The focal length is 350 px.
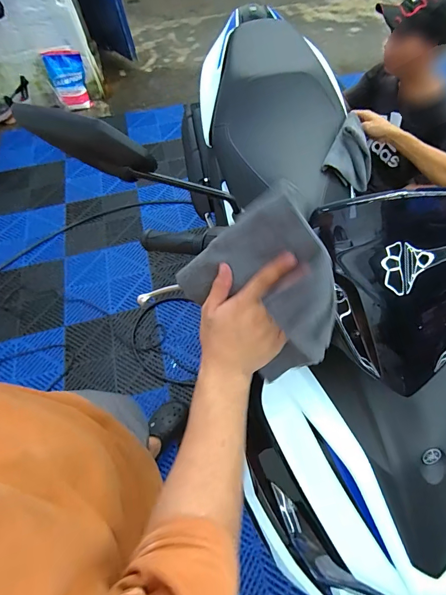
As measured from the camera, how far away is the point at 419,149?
885 millimetres

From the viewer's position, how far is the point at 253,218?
0.408 m

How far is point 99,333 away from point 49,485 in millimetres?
1376

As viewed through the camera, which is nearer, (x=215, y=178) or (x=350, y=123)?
(x=350, y=123)

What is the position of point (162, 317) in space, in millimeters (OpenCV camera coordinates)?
(-256, 80, 1641)

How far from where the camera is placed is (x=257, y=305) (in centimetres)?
41.5

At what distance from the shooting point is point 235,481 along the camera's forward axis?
0.365m

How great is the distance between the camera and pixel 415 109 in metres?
1.178

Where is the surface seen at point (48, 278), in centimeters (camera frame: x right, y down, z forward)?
(-79.2, -9.9, 175.2)

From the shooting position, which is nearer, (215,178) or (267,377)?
(267,377)

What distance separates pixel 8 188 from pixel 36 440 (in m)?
2.108

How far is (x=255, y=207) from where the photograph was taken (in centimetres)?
40.5

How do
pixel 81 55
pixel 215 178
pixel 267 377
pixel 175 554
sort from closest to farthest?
1. pixel 175 554
2. pixel 267 377
3. pixel 215 178
4. pixel 81 55

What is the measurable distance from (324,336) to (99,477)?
0.884ft

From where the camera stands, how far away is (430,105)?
1.131m

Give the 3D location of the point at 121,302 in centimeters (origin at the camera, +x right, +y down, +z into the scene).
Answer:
(-45.3, 1.0, 170.0)

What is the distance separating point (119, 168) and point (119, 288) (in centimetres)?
136.1

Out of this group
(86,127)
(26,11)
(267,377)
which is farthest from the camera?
(26,11)

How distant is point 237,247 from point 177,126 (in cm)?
206.0

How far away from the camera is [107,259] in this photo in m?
1.772

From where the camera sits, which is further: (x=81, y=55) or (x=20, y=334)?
(x=81, y=55)

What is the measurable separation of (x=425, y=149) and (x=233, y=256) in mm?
785

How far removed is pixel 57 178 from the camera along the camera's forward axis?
6.644ft
